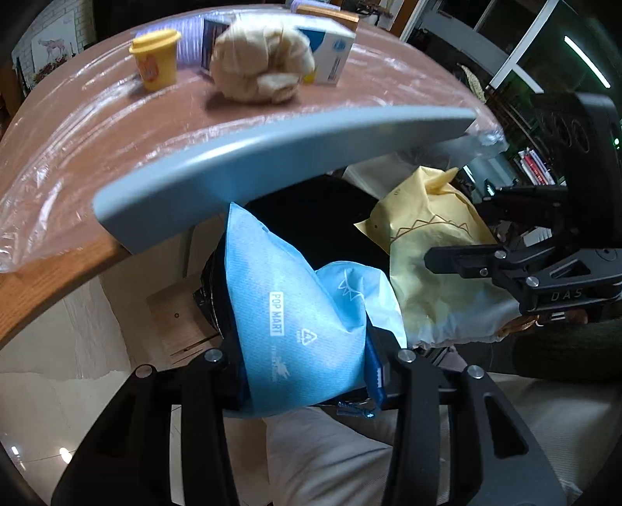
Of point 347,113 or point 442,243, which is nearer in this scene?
point 347,113

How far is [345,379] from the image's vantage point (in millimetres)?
80

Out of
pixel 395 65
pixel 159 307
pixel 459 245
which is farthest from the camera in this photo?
pixel 159 307

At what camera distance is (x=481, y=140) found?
9.15 inches

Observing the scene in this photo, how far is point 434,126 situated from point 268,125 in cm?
13.1

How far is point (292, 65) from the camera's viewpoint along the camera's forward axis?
9.6cm

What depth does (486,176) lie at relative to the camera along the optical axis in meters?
0.609

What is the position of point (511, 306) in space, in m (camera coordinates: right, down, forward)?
(0.124, 0.030, 0.105)

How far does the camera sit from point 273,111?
0.120 meters

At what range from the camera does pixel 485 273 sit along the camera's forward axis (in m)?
0.104

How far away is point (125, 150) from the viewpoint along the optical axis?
90 millimetres

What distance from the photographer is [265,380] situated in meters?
0.071

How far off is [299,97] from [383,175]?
1.223 metres

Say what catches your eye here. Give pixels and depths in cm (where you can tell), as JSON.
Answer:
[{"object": "black trash bin", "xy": [311, 218]}, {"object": "yellow bag", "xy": [414, 276], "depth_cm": 14.3}, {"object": "crumpled beige paper wad", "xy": [261, 66], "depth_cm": 9.0}, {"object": "yellow tub", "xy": [154, 58]}, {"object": "round table", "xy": [194, 126], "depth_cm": 10.4}, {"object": "blue POP MART bag", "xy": [287, 311], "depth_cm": 8.2}]

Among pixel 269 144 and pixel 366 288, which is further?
pixel 366 288

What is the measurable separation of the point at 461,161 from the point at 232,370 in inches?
21.02

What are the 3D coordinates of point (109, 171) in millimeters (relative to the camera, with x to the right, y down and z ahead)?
(-100, -43, 84)

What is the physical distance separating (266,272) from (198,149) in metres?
0.053
